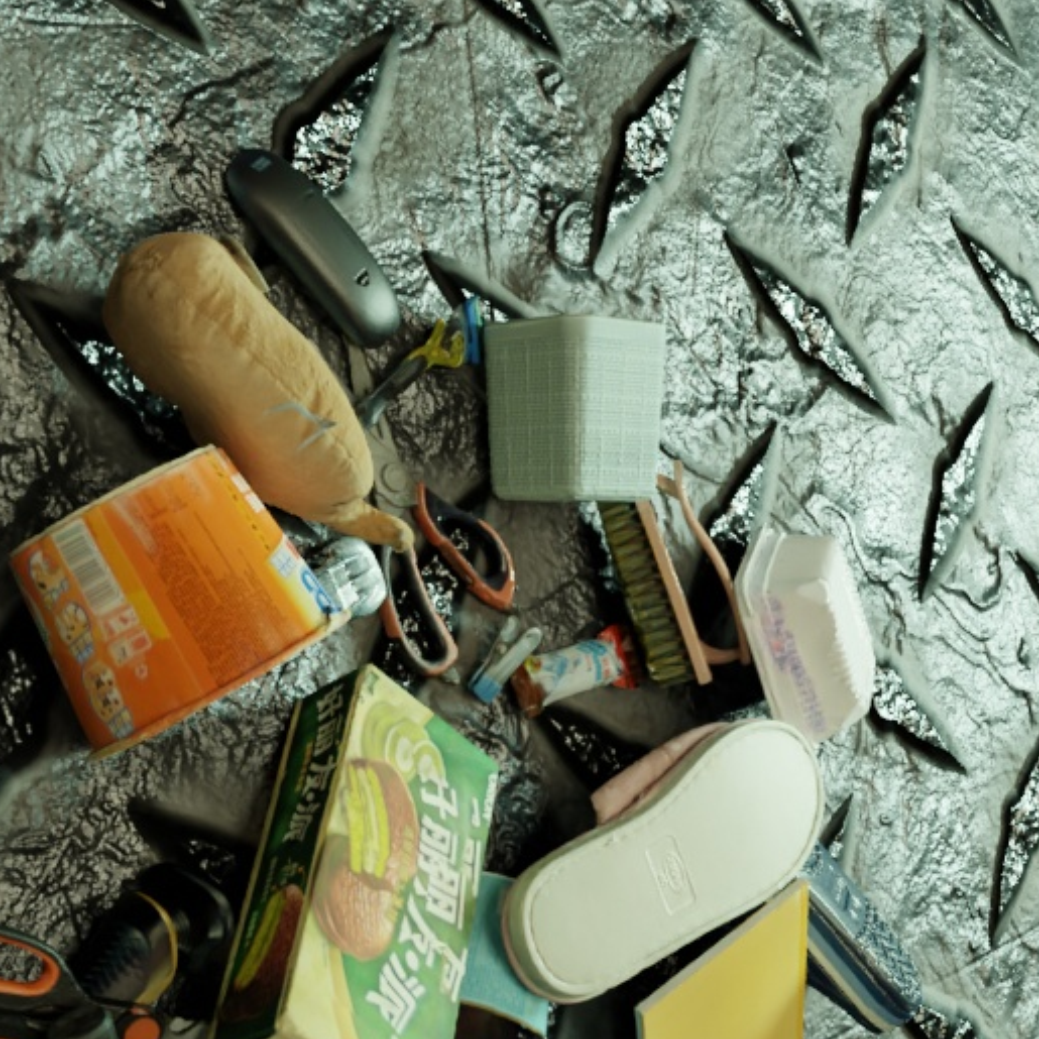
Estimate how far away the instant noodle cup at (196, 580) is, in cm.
93.8
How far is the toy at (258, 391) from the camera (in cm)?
98.6
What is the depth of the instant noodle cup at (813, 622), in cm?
126.2
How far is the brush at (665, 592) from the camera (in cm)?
121.8
